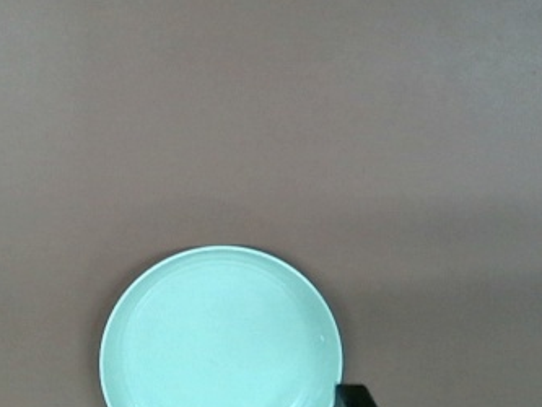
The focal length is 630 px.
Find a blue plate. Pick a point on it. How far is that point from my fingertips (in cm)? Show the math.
Where the fingertips would meet: pixel (154, 398), depth ≈ 16.4 cm
Blue plate: pixel (218, 365), depth ≈ 53.5 cm
Forward = object depth − fingertip depth = 53.5 − 16.4 = 37.1 cm
Right of the fingertips ≈ 3.0 cm
Down from the fingertips ≈ 10.7 cm
Total distance = √(forward² + right² + down²) = √(37.1² + 3.0² + 10.7²) = 38.7 cm
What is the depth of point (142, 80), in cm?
51.9
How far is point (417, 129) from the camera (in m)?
0.527
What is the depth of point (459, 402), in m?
0.545
